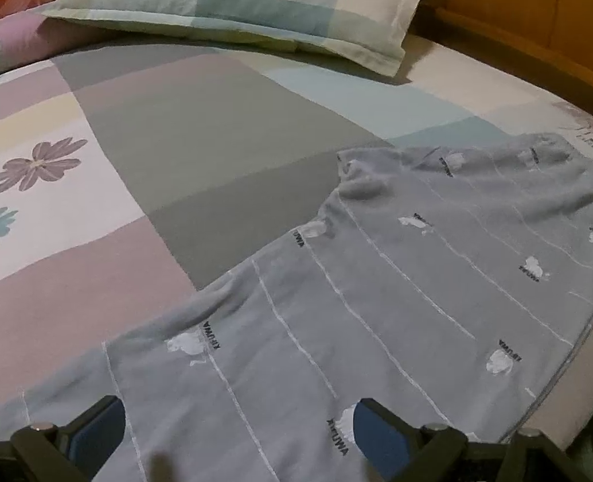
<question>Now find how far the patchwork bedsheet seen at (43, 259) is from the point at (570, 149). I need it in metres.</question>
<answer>0.516 m</answer>
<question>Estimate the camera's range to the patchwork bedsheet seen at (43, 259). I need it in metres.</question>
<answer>0.271 m</answer>
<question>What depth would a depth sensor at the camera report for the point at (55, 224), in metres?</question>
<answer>0.303 m</answer>
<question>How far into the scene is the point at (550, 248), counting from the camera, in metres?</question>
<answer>0.306 m</answer>
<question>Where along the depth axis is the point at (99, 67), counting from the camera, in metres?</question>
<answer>0.620 m</answer>
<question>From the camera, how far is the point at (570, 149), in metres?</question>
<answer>0.396 m</answer>
